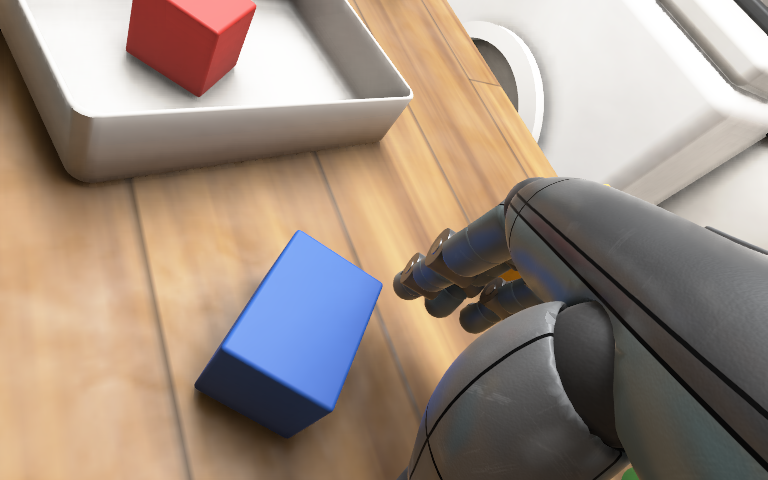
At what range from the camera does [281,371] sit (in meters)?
0.177

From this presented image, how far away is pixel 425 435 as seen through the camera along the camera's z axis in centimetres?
9.9

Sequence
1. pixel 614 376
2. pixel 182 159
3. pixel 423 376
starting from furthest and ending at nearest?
1. pixel 423 376
2. pixel 182 159
3. pixel 614 376

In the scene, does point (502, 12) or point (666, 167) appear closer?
point (666, 167)

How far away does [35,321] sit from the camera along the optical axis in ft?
0.618

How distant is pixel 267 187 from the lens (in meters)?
0.288

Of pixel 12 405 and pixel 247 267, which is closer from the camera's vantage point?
pixel 12 405

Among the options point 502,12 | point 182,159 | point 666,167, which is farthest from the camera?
point 502,12

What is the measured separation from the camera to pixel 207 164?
0.875 ft

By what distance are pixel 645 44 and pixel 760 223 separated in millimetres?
514

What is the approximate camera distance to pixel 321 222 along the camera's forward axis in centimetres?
29.5

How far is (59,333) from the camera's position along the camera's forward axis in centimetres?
19.0

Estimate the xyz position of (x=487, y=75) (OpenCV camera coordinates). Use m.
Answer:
(0.123, -0.196, 0.550)

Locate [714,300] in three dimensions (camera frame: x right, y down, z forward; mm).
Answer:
(48, 9, 67)

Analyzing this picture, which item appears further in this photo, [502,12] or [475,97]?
[502,12]

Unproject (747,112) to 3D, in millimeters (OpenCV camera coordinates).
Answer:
(684, -240, 871)

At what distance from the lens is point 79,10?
282 mm

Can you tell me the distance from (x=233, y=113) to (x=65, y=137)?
0.247ft

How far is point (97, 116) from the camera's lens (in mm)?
196

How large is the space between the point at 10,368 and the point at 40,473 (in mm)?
41

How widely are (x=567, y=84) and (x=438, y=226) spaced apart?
850 millimetres

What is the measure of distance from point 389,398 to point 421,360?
0.114 feet

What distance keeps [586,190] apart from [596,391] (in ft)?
0.177
